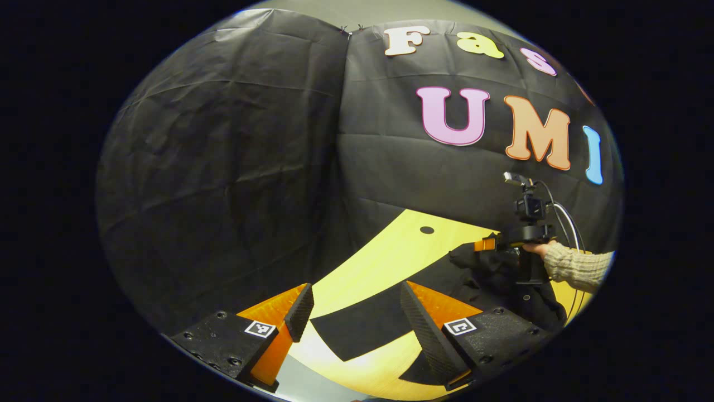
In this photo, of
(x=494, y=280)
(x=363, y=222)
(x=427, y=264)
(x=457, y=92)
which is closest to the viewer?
(x=494, y=280)

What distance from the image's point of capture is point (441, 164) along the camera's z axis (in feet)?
2.267

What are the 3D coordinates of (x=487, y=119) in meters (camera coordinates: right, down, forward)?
(0.540, -0.391, 0.493)

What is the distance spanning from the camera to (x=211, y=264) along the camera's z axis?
39.3 cm

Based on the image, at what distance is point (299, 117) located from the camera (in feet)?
2.085

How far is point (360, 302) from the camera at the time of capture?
0.296 m

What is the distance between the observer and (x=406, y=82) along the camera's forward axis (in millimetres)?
648

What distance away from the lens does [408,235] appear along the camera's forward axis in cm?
53.1

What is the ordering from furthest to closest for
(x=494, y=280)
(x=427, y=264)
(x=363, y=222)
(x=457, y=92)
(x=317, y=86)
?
(x=363, y=222) → (x=317, y=86) → (x=457, y=92) → (x=427, y=264) → (x=494, y=280)

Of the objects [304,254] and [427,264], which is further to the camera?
[304,254]

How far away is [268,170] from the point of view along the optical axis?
56.1 cm

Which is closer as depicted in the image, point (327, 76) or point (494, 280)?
point (494, 280)

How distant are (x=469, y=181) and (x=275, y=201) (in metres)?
0.786

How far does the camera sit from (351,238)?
1116 millimetres

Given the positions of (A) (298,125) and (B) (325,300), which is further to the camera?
(A) (298,125)

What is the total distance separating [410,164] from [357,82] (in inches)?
24.44

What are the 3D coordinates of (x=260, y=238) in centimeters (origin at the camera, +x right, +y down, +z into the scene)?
(-34.4, 14.2, 55.7)

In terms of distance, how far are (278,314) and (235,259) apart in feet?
1.819

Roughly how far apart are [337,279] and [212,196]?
0.438 meters

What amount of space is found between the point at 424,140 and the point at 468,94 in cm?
34.4

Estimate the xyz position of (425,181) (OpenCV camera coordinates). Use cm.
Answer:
(31.7, -11.4, 75.3)

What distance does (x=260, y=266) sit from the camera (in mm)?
561

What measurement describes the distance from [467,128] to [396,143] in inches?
13.51
